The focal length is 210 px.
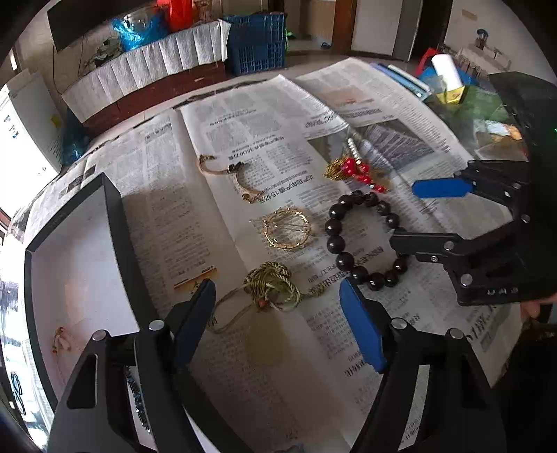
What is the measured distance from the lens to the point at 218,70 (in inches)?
45.78

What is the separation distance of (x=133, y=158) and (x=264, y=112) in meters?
0.192

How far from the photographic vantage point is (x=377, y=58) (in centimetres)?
183.9

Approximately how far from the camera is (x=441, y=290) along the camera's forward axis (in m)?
0.144

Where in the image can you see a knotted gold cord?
[273, 282]

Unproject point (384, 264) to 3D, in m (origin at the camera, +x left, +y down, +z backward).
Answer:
(-0.090, 0.030, -0.160)

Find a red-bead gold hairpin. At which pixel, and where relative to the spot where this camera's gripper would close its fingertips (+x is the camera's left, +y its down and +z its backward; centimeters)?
(352, 171), offset (-7.8, -9.3, -7.2)

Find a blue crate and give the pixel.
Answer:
(256,42)

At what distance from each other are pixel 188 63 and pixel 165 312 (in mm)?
1533

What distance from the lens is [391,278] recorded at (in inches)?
5.80

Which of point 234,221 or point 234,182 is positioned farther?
point 234,182

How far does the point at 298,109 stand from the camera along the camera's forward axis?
271mm

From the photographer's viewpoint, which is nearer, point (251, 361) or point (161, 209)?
point (251, 361)

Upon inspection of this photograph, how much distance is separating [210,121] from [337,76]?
263mm

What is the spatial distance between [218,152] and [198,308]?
0.613 feet

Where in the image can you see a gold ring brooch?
(287, 228)

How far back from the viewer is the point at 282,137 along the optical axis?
0.237 meters

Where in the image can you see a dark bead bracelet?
(336, 244)

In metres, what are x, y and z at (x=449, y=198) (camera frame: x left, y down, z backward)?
(-0.204, -0.036, -0.190)

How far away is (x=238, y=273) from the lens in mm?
160

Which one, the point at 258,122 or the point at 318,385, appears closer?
the point at 318,385

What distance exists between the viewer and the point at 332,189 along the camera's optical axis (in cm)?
19.7

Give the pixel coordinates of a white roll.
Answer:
(447, 71)
